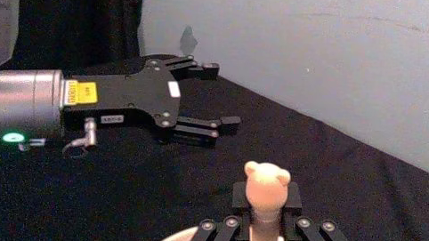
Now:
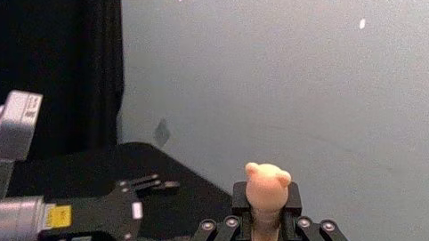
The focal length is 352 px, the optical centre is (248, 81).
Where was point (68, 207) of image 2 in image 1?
[93, 84]
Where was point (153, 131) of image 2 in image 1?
[178, 40]
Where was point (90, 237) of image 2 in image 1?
[122, 117]
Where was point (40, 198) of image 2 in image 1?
[58, 72]
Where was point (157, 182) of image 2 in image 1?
[194, 63]
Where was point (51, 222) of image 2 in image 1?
[74, 98]
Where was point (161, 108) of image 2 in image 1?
[185, 14]
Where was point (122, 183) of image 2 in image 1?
[154, 62]
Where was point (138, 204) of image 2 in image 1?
[174, 83]
